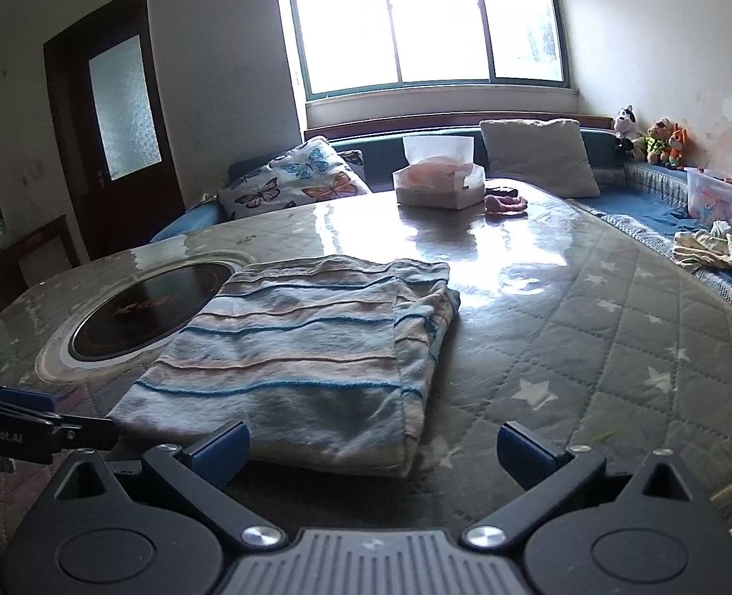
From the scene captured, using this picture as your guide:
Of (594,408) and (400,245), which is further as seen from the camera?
(400,245)

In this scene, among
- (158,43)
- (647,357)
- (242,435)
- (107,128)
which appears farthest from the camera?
(107,128)

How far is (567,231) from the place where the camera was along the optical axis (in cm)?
41.3

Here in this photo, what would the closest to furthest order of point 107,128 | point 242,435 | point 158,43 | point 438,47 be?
point 242,435 < point 158,43 < point 107,128 < point 438,47

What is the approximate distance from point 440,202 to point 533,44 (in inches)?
112.20

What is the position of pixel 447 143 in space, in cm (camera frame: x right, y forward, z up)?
(12.2, 54.7, 23.8)

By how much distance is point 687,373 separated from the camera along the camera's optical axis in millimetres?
177

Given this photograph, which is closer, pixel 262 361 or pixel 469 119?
pixel 262 361

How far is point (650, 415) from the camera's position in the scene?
15.8 centimetres

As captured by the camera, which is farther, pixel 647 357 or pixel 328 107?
pixel 328 107

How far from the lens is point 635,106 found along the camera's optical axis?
1.73 m

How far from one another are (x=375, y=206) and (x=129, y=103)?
2.46m

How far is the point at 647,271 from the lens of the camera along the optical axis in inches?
11.83

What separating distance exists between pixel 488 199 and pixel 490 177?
5.004 ft

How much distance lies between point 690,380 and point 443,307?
175 mm

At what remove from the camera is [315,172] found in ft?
5.49

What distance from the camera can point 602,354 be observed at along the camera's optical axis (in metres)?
0.21

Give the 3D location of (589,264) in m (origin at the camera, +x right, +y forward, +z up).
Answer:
(0.217, 0.328, 0.037)

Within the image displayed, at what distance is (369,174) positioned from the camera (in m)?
1.90

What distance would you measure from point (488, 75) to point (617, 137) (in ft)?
3.71

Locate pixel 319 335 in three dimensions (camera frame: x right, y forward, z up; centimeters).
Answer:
(-2.8, 22.6, -2.2)

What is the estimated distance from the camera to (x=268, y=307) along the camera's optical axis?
0.949ft

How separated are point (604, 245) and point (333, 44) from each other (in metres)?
2.69
